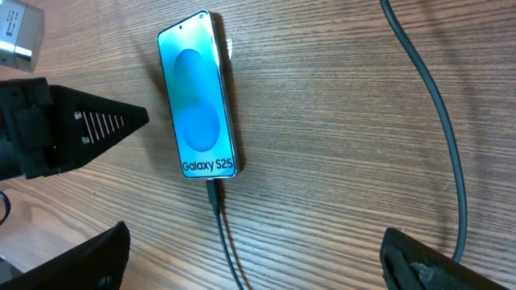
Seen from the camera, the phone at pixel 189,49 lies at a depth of 234 mm.
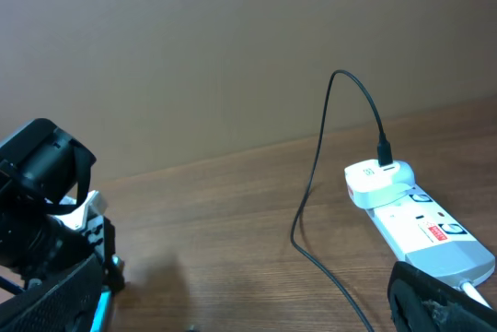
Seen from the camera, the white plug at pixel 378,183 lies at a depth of 317 mm.
